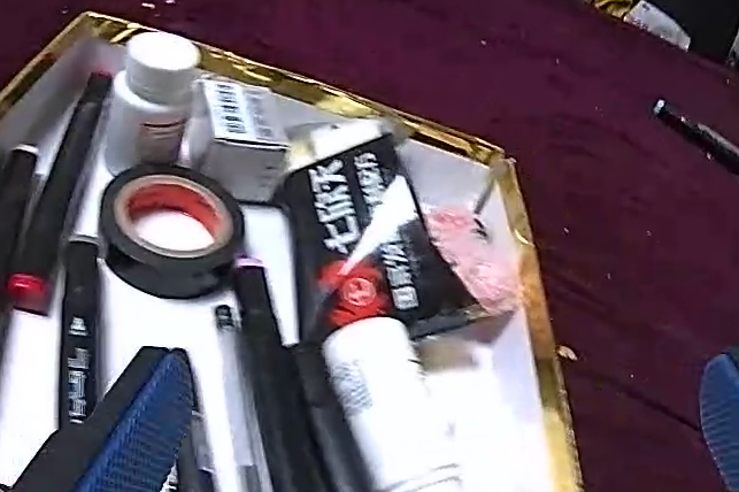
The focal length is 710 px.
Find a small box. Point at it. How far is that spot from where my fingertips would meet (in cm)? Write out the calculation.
Where the fingertips would meet: at (436, 352), depth: about 13.1 cm
Small box: at (247, 150), depth: about 28.6 cm
Ahead = object depth - fingertip depth = 28.6 - 13.1 = 15.5 cm
Right of the fingertips: about -7.9 cm
Down from the fingertips: about -4.2 cm
Total distance = sqrt(ahead^2 + right^2 + down^2) = sqrt(15.5^2 + (-7.9)^2 + (-4.2)^2) = 17.9 cm
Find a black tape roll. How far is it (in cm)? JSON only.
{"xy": [151, 185], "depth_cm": 26.5}
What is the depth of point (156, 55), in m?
0.26
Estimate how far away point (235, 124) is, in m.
0.29
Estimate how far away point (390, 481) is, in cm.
20.1
